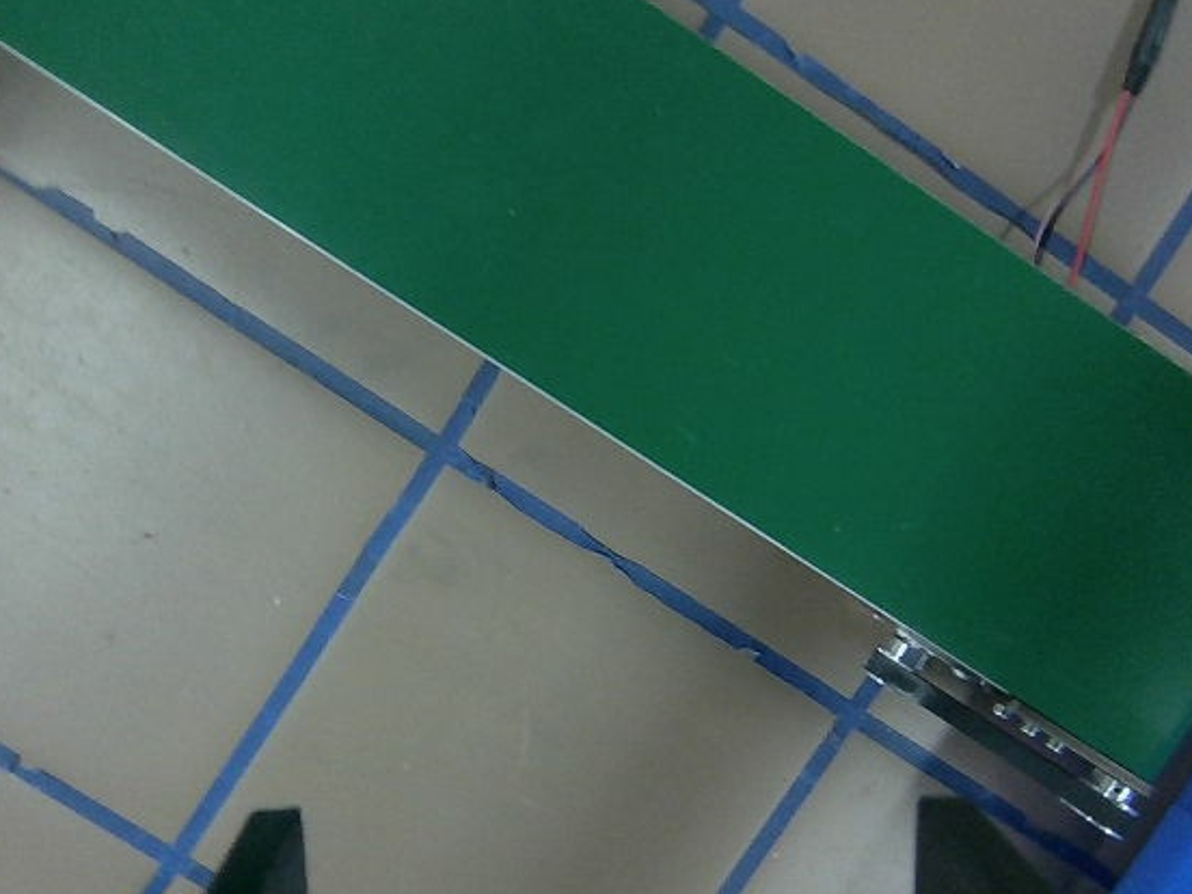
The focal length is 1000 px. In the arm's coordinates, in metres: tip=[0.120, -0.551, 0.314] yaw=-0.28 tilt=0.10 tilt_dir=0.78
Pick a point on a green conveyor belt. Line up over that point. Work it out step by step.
Green conveyor belt: pixel (484, 126)
Where the gripper would land: (524, 569)
Error right in the picture ≈ -0.014 m
Error up in the picture ≈ 0.184 m
Picture right, in the arm's axes = (cos(yaw), sin(yaw)) = (cos(-0.28), sin(-0.28)) = (0.961, -0.276)
Picture up, in the arm's axes = (-sin(yaw), cos(yaw)) = (0.276, 0.961)
Move = error right × picture right + error up × picture up = -0.014 × (0.961, -0.276) + 0.184 × (0.276, 0.961) = (0.037, 0.181) m
Target = tip + move = (0.120, -0.551) + (0.037, 0.181) = (0.157, -0.370) m
Distance to move = √(0.037² + 0.181²) = 0.185 m
Lined up already (within 0.02 m)? 0.185 ≥ 0.02, so no
